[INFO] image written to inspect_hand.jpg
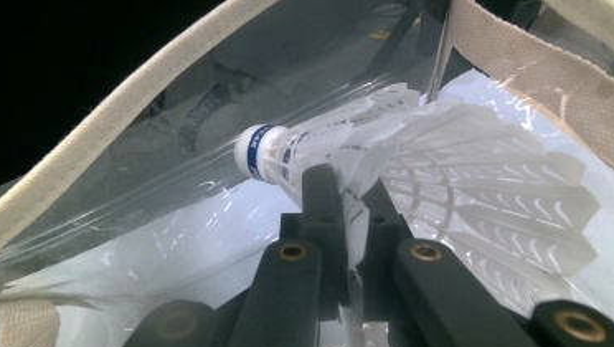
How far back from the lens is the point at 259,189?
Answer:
12.9 inches.
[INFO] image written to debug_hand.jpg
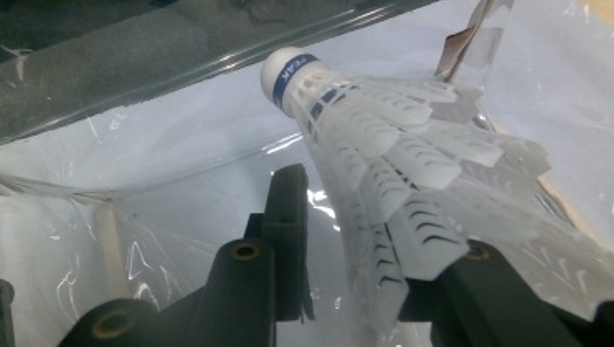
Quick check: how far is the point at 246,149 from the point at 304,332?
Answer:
4.5 inches.
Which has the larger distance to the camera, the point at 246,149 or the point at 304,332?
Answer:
The point at 246,149.
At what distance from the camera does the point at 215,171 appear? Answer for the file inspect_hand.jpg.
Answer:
13.8 inches.
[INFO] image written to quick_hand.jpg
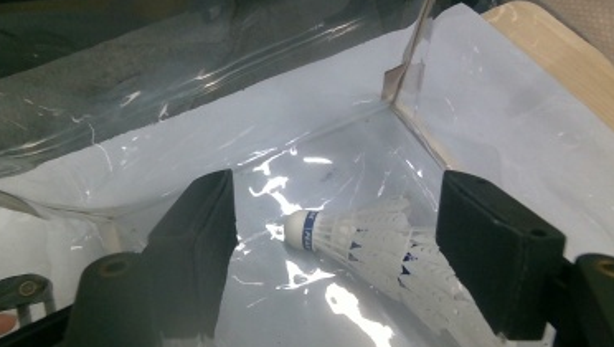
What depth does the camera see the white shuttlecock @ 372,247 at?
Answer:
8.6 inches.
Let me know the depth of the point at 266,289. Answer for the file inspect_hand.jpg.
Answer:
2.4 inches.
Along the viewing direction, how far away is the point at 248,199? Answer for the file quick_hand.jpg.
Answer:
10.2 inches.
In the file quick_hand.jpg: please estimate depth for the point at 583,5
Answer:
5.0 inches.
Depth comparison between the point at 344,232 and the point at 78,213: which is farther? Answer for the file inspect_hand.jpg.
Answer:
The point at 78,213.
